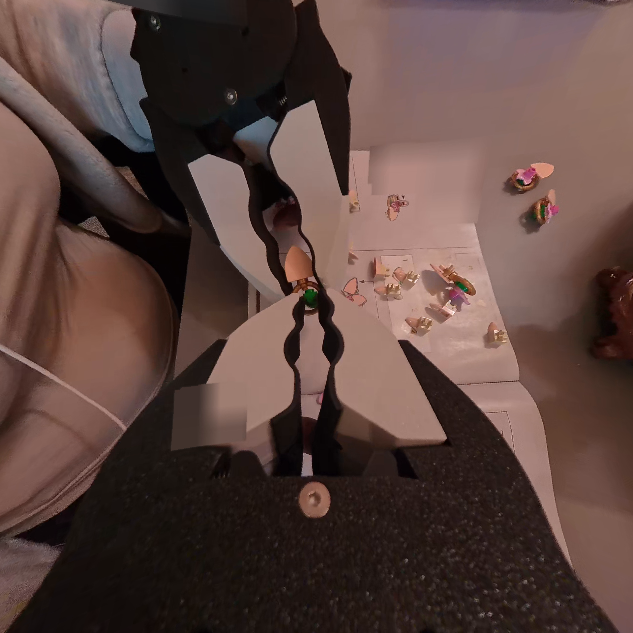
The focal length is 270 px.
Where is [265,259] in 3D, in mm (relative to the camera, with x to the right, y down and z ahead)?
(-27, -30, 138)

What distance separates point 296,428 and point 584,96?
16.49 inches

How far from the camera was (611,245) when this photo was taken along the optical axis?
21.4 cm

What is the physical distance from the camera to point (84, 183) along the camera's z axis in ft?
0.705

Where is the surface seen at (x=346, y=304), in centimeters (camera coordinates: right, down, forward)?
(1.3, -0.5, 11.4)

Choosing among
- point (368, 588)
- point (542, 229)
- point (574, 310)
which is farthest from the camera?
point (542, 229)

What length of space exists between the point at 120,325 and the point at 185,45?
7.56 inches

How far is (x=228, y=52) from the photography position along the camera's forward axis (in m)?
0.111

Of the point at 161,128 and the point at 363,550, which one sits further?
the point at 161,128

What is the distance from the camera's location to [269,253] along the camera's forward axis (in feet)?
0.457

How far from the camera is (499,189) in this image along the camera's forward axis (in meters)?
0.225

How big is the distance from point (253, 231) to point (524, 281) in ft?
0.655

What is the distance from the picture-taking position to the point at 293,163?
0.400ft

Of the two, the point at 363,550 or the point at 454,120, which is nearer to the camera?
the point at 363,550

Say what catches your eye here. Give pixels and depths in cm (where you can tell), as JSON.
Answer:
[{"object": "booklet", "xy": [462, 349], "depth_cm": 18.0}, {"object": "petal", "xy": [297, 263], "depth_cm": 14.2}, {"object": "gold ring", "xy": [310, 312]}, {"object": "partly built flower", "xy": [459, 284], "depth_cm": 18.3}]

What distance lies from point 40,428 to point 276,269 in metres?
0.191

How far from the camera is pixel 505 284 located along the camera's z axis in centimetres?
19.8

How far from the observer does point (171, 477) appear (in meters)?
0.056
